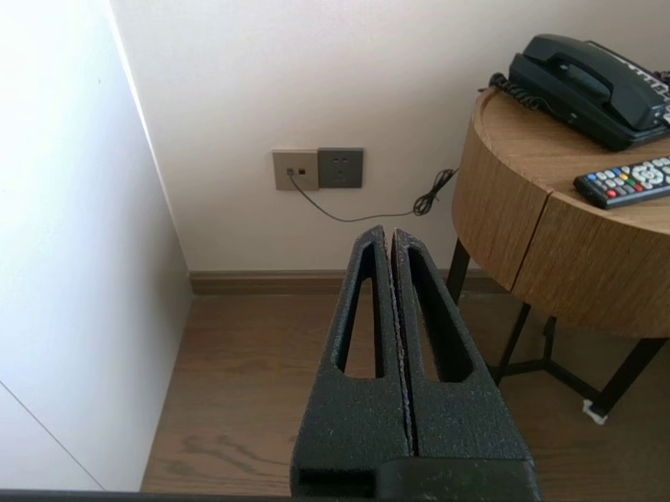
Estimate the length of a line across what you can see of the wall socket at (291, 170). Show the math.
Real span ≈ 8.3 cm
Edges: (273, 170), (317, 170)
Span in pixels = 317 − 273 = 44 px
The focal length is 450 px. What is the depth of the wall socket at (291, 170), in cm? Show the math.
Depth = focal length × real span ÷ span in pixels = 450 × 8.3 ÷ 44 = 84.9 cm
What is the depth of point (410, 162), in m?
0.885
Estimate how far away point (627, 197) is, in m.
0.476
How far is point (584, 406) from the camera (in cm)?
89.7
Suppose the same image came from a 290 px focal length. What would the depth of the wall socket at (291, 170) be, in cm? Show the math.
Depth = focal length × real span ÷ span in pixels = 290 × 8.3 ÷ 44 = 54.7 cm
